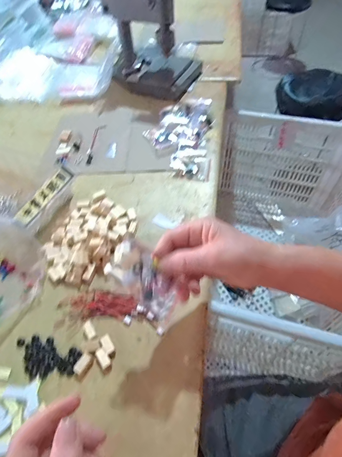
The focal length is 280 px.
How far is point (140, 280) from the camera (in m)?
0.272
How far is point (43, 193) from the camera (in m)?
0.413
